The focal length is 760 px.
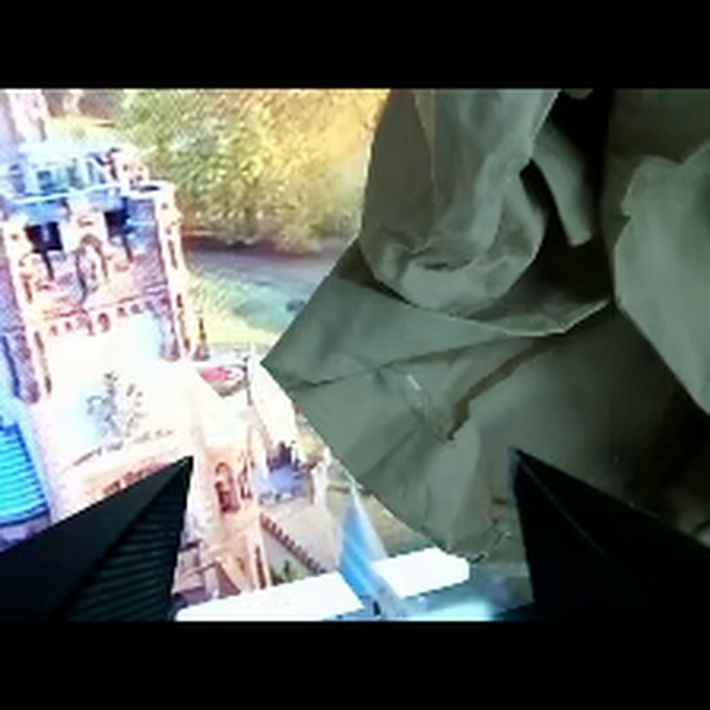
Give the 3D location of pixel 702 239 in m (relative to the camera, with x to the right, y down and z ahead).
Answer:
(0.154, -0.053, 0.316)

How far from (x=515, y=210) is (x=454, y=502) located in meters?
0.121

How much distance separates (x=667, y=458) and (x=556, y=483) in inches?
11.24

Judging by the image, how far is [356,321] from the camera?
278 millimetres

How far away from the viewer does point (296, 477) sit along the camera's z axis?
0.305 metres

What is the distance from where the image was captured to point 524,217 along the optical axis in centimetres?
27.4

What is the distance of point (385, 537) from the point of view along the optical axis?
32.2cm

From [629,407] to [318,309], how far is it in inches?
6.45

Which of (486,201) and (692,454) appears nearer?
(486,201)

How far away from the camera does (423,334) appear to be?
0.907 ft

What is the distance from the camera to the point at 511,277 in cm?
28.6

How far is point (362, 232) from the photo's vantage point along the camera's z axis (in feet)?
0.889

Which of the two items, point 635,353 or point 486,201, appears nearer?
point 486,201

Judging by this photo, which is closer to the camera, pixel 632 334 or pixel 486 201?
pixel 486 201

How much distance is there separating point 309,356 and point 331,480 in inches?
2.26

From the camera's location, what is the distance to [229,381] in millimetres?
289

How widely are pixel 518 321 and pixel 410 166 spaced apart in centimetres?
7.4

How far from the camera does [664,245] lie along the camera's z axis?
298 mm

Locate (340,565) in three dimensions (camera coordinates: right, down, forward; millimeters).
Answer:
(4, 83, 319)

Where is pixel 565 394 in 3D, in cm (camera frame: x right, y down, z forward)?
(10.6, 1.2, 34.3)

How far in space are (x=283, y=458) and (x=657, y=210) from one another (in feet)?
0.567
